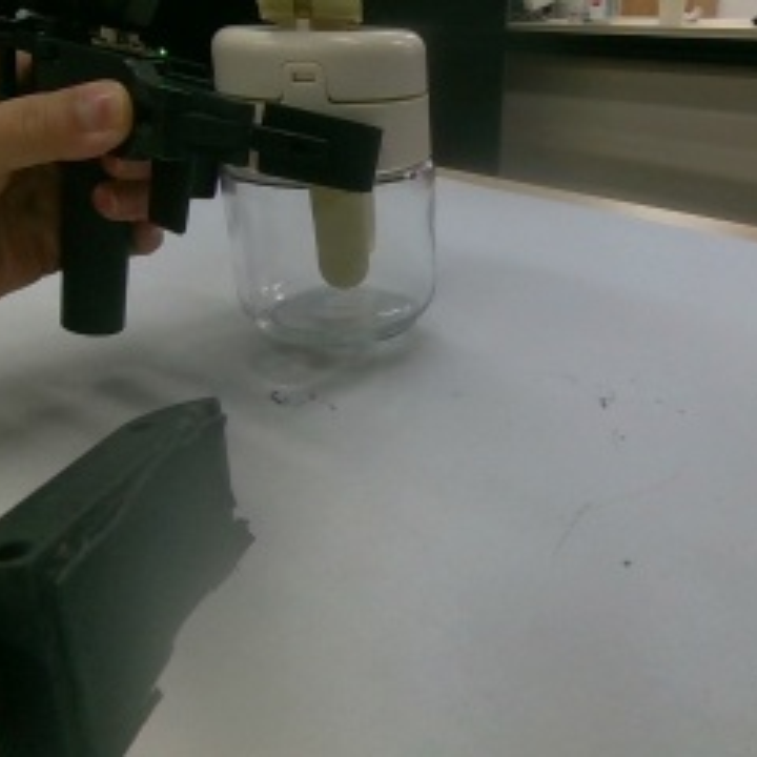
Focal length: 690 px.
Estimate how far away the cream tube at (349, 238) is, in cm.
25.4
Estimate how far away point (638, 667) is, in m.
0.170
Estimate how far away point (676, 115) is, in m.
1.467
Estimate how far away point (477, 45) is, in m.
1.349
